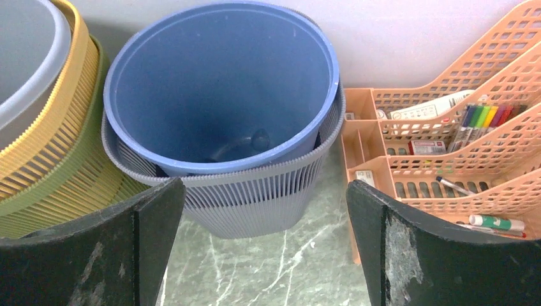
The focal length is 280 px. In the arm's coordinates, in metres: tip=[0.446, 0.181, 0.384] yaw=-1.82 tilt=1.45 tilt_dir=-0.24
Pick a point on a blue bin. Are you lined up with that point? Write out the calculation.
Blue bin: pixel (217, 90)
Where the gripper would land if it went straight down: (280, 285)
Offset right in the image ≈ -0.097 m
Offset up in the image ≈ 0.261 m
Image right, in the arm's axes = (cos(yaw), sin(yaw)) = (cos(-1.82), sin(-1.82)) = (-0.247, -0.969)
Image up, in the arm's axes = (-sin(yaw), cos(yaw)) = (0.969, -0.247)
Move = offset right × image right + offset up × image up = -0.097 × (-0.247, -0.969) + 0.261 × (0.969, -0.247) = (0.277, 0.030) m
New position = tip + move = (0.446, 0.181) + (0.277, 0.030) = (0.723, 0.211) m
Distance to move = √(0.277² + 0.030²) = 0.279 m
Lined up (within 0.02 m)? 0.279 ≥ 0.02, so no
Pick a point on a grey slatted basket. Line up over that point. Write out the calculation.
Grey slatted basket: pixel (256, 198)
Where the gripper would land if it went straight down: (280, 285)
Offset right in the image ≈ -0.022 m
Offset up in the image ≈ 0.056 m
Image right, in the arm's axes = (cos(yaw), sin(yaw)) = (cos(-1.82), sin(-1.82)) = (-0.247, -0.969)
Image up, in the arm's axes = (-sin(yaw), cos(yaw)) = (0.969, -0.247)
Move = offset right × image right + offset up × image up = -0.022 × (-0.247, -0.969) + 0.056 × (0.969, -0.247) = (0.060, 0.007) m
New position = tip + move = (0.446, 0.181) + (0.060, 0.007) = (0.506, 0.188) m
Distance to move = √(0.060² + 0.007²) = 0.060 m
Lined up already (within 0.02 m)? 0.060 ≥ 0.02, so no
